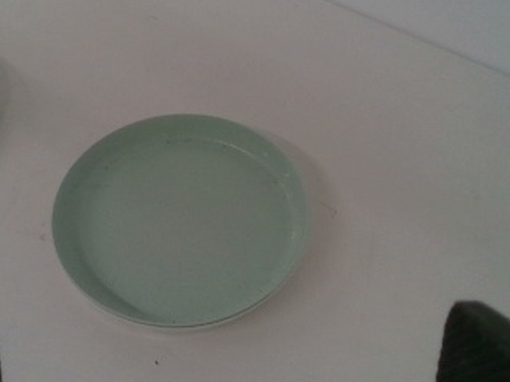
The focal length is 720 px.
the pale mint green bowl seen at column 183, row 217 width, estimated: 18.6 cm
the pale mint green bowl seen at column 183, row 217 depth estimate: 54.3 cm
